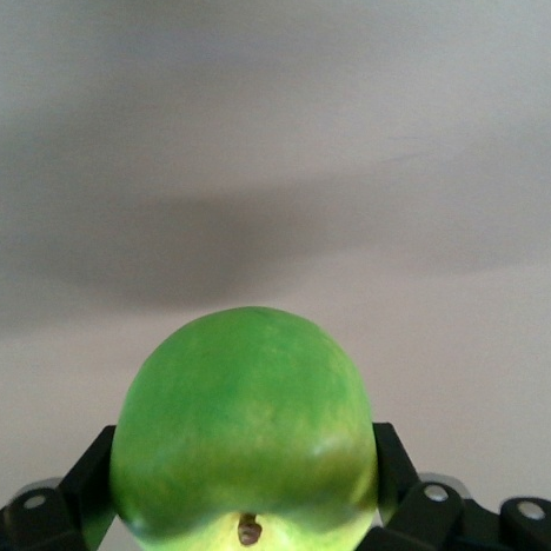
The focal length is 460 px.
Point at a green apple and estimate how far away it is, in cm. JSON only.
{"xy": [244, 445], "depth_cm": 11.1}
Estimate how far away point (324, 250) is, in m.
0.264
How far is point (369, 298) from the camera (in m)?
0.287
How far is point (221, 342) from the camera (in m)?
0.130
